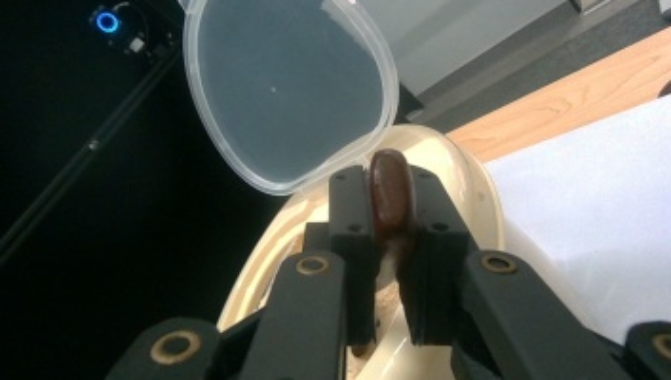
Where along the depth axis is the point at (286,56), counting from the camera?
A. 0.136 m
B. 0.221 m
B
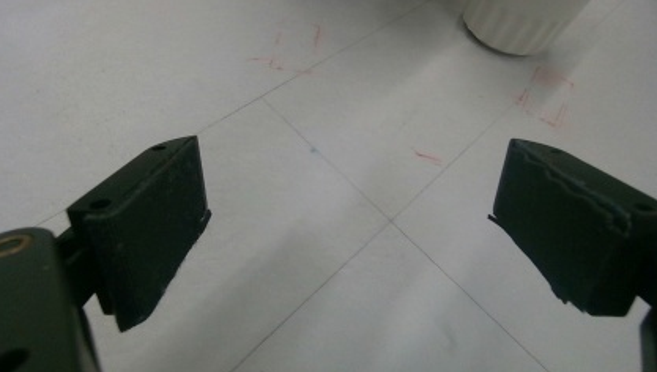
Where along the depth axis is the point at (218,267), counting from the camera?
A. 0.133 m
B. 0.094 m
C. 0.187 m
A
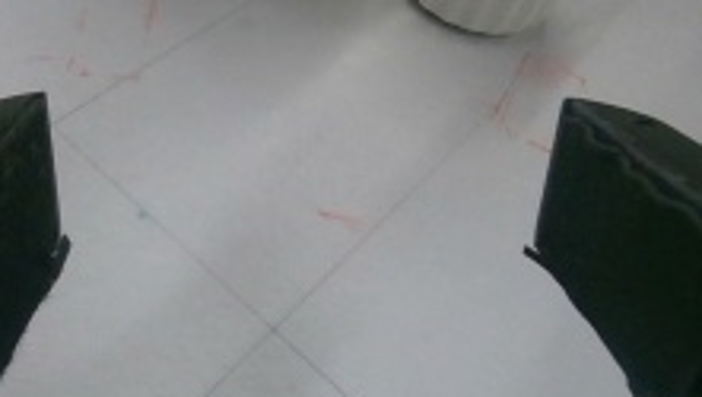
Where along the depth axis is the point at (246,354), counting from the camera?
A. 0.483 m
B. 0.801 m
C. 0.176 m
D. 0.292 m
C
